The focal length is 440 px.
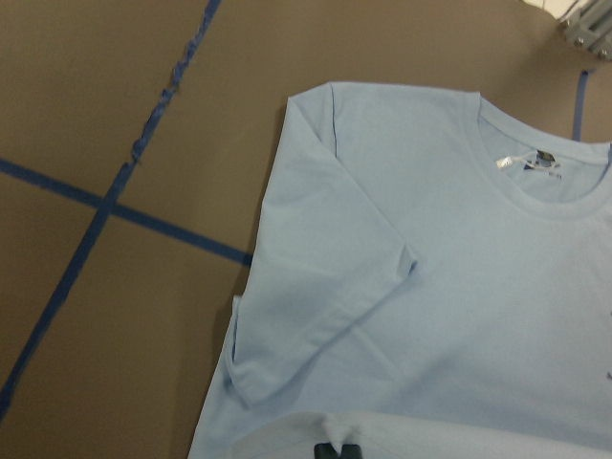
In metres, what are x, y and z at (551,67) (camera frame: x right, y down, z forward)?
(0.276, -0.186, 0.499)

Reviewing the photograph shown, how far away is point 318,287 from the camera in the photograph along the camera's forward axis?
0.359 metres

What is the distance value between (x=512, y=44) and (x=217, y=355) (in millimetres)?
455

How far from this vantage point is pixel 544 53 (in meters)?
0.503

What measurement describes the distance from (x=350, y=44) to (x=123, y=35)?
0.698ft

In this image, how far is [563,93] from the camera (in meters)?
0.493

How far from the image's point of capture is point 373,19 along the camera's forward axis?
463 mm

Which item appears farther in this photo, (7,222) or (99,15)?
(99,15)

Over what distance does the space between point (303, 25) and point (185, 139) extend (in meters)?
0.173

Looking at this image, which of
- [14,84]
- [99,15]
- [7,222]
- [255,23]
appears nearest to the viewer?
[7,222]

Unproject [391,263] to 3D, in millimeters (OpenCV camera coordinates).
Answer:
(73, 27, 381)

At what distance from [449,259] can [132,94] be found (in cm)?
30.9

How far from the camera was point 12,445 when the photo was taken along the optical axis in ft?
0.926

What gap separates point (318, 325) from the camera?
35.0 centimetres

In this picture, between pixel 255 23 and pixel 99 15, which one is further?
pixel 255 23

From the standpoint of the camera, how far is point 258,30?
0.426 meters

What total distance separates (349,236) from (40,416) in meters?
0.257

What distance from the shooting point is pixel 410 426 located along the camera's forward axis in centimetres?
20.9

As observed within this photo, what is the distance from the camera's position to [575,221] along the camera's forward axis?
440mm

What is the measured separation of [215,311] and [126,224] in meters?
0.096

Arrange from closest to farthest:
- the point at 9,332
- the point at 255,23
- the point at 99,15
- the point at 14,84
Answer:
the point at 9,332, the point at 14,84, the point at 99,15, the point at 255,23

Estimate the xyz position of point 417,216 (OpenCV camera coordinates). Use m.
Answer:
(0.100, -0.014, 0.401)
